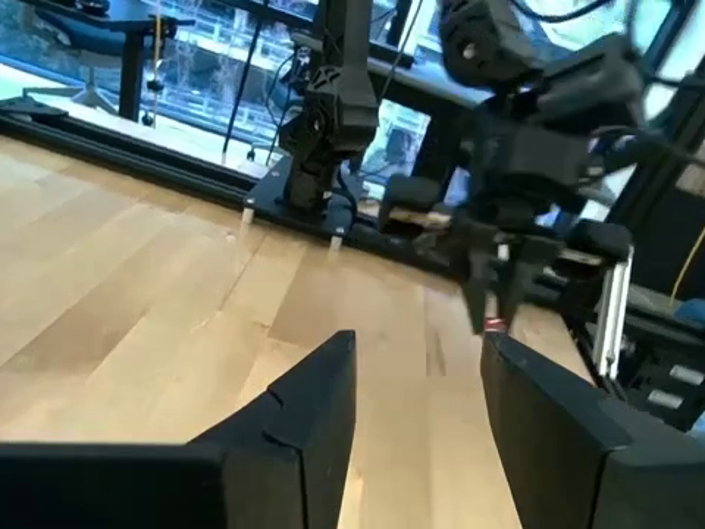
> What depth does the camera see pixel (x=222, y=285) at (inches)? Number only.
17.5
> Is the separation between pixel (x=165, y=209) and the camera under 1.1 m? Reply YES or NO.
YES.
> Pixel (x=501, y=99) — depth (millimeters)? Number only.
375
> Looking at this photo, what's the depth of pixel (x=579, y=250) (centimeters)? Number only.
44.6
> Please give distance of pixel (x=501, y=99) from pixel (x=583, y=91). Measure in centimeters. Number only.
6.1
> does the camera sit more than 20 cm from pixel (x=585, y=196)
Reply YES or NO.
YES.
